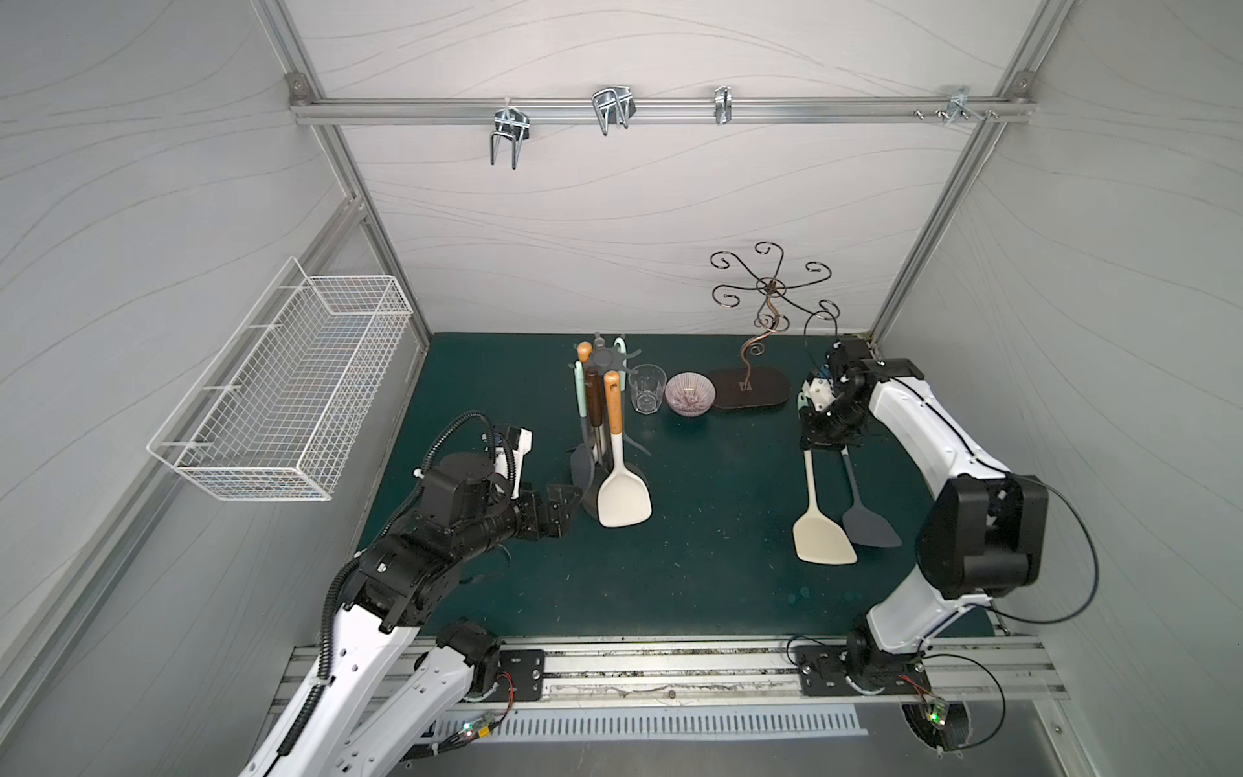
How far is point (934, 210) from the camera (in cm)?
99.7
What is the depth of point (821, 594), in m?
0.833
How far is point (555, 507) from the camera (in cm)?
60.0
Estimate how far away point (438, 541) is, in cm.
49.7
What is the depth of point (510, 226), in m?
1.031
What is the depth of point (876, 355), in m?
1.277
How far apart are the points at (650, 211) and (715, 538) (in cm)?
67.1
